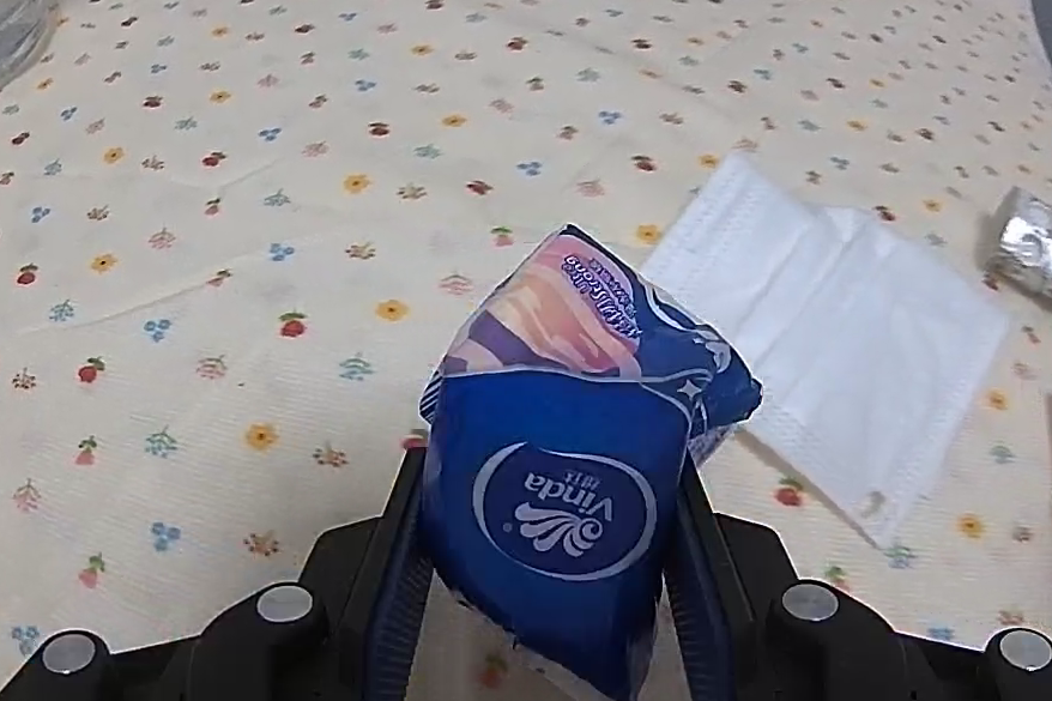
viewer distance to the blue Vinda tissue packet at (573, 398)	4 inches
